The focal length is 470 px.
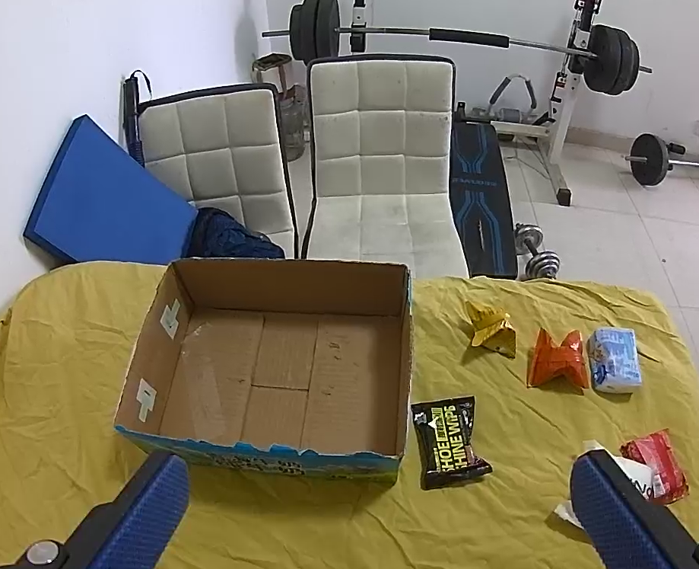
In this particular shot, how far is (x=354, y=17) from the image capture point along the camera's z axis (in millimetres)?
1789

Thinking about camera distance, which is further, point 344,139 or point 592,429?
point 344,139

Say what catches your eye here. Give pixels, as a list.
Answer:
- white soft pouch (640, 481)

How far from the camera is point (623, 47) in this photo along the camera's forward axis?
1523 millimetres

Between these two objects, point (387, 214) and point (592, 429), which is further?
point (387, 214)

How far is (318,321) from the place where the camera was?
2.208ft

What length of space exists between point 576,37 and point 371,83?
1.227m

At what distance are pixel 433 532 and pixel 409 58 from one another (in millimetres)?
1096

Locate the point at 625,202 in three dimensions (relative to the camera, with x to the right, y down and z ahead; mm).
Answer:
(1387, -435, 2034)

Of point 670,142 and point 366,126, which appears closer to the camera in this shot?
point 366,126

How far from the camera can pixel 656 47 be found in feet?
5.926

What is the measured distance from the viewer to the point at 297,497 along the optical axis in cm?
51.7

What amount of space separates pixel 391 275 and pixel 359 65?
2.632 feet

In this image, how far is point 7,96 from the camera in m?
0.632

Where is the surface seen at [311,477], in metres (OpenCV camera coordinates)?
(-0.049, 0.233, 0.531)

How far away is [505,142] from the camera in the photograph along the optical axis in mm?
2369

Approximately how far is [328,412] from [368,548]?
0.183 meters

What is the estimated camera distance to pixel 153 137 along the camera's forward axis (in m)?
1.069
